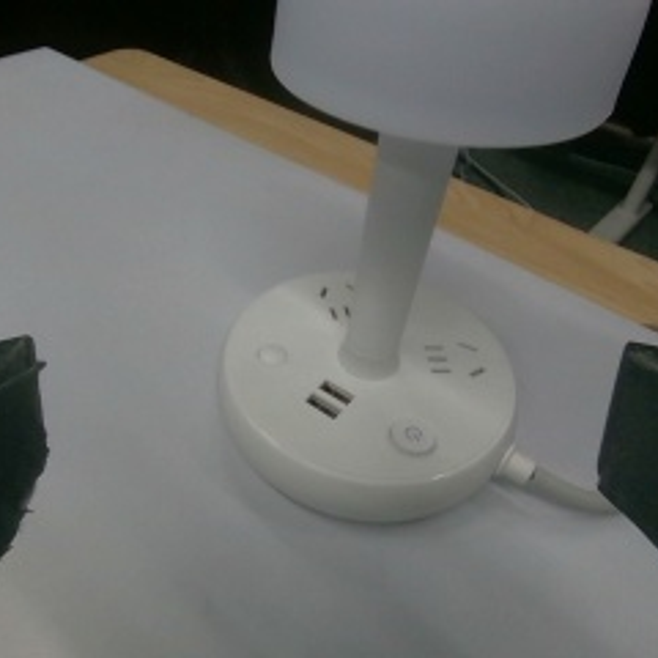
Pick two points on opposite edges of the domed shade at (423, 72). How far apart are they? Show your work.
Physical size ≈ 7.8 cm
Endpoints: (278, 72), (623, 72)
Size in the image = 623 − 278 = 345 px
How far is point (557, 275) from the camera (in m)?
0.36
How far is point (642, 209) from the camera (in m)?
1.66
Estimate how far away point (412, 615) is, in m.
0.19
